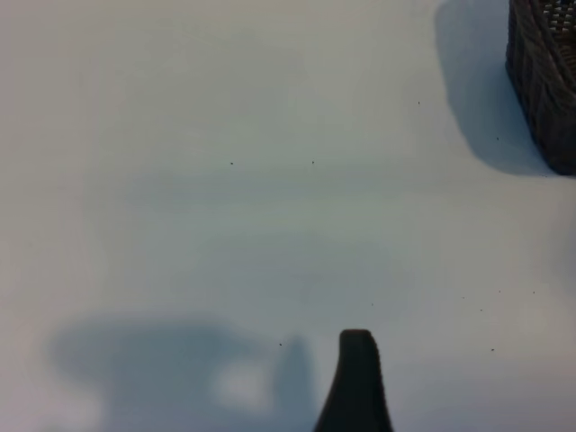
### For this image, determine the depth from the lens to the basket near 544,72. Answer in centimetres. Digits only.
34.6

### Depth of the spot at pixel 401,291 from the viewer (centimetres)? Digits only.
31.1

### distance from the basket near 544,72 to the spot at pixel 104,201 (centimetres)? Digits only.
33.8

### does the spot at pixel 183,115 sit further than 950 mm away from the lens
no

